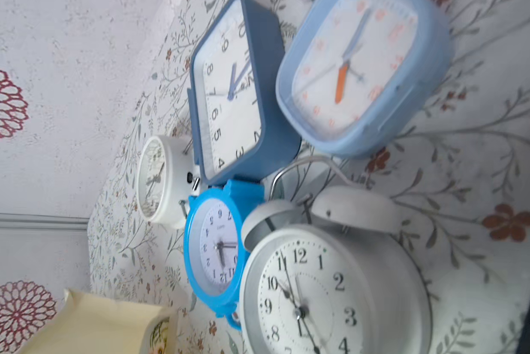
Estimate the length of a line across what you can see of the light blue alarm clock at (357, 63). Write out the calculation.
Real span ~ 9.6 cm
Opposite edges: (299, 30), (424, 101)
Apparent span = sqrt((424 - 299)**2 + (101 - 30)**2) = 144 px
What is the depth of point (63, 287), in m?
0.82
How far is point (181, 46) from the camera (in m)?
0.43
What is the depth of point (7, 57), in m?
0.48
